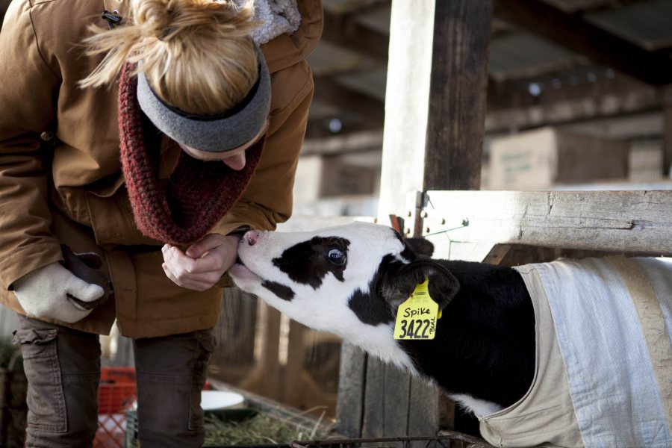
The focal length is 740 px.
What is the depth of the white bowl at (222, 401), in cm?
321.7
